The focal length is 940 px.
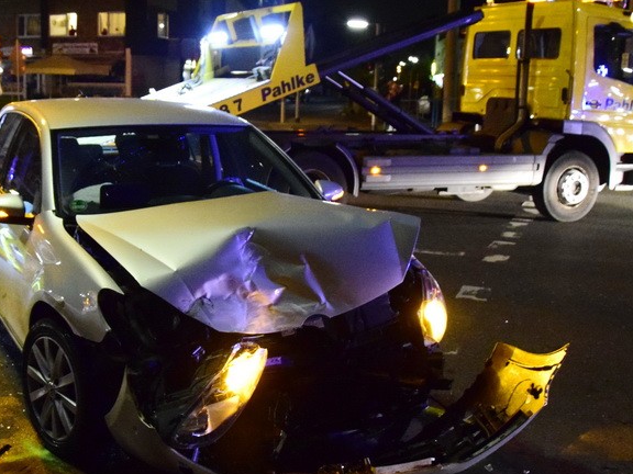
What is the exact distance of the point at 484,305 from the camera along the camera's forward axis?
8519 millimetres

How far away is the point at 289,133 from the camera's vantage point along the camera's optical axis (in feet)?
43.4

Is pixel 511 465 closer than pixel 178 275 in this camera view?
No

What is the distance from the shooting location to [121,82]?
56238mm

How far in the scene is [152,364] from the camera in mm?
4038

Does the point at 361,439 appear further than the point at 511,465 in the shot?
No

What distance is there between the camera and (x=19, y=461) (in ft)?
15.3

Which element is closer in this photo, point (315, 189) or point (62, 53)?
point (315, 189)

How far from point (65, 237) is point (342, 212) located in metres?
1.45

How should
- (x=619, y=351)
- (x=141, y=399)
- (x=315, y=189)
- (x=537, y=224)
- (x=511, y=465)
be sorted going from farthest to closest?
(x=537, y=224), (x=619, y=351), (x=315, y=189), (x=511, y=465), (x=141, y=399)

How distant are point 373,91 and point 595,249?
4.53m

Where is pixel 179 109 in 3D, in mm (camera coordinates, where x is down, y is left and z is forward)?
(-851, 908, 6166)

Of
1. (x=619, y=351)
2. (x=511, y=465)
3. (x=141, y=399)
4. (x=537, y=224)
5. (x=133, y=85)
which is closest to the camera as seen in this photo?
(x=141, y=399)

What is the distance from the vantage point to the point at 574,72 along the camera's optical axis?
13.4 meters

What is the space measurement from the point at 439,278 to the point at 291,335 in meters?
5.47

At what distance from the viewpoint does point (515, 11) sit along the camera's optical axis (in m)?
14.0

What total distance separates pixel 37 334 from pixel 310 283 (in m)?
1.50

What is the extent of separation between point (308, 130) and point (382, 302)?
8.78 m

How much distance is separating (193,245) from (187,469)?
104 cm

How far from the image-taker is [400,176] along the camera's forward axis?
1329 centimetres

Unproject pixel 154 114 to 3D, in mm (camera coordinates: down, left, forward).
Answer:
(-784, 1035, 5920)

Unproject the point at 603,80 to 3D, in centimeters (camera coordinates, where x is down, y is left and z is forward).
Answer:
(-220, -401, 1365)

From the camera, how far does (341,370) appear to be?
14.4ft
